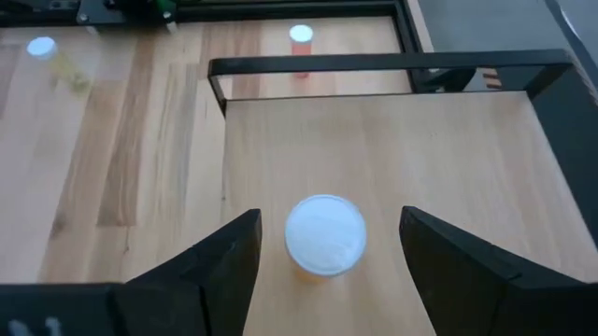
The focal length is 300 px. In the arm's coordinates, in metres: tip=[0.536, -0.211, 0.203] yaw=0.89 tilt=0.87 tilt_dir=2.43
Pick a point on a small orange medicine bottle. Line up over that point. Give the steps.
Small orange medicine bottle: at (325, 236)
Where the gripper would land: (332, 220)
Gap right in the picture: about -0.004 m
Gap up in the picture: about -0.010 m
Picture right, in the arm's axes = (cos(yaw), sin(yaw)) = (cos(0.89), sin(0.89)) = (0.629, 0.777)
Picture up, in the arm's axes = (-sin(yaw), cos(yaw)) = (-0.777, 0.629)
Move = gap right * picture right + gap up * picture up = -0.004 * (0.629, 0.777) + (-0.010) * (-0.777, 0.629) = (0.005, -0.009) m
New position = tip + move = (0.536, -0.211) + (0.005, -0.009) = (0.541, -0.220) m
Length of the move = sqrt(0.005^2 + (-0.009)^2) = 0.010 m
Already lined up (within 0.02 m)? 0.010 < 0.02, so yes
